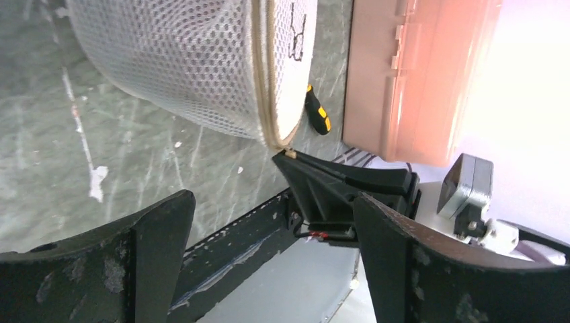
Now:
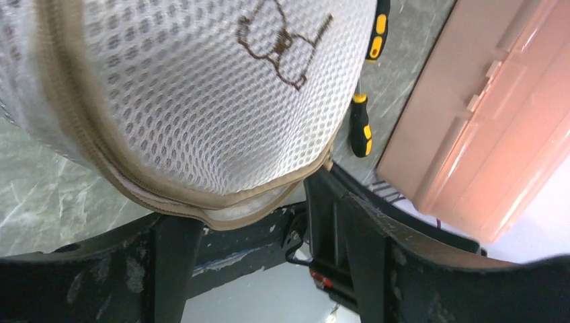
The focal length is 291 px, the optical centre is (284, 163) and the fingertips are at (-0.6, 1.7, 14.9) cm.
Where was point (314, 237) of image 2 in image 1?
[305, 209]
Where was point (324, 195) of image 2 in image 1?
[297, 175]
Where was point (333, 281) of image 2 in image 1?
[327, 232]
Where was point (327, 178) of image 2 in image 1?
[294, 164]
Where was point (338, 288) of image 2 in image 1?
[331, 235]
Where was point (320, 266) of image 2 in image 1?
[315, 226]
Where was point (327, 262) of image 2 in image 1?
[319, 221]
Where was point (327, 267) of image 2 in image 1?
[320, 224]
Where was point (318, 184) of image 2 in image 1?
[290, 169]
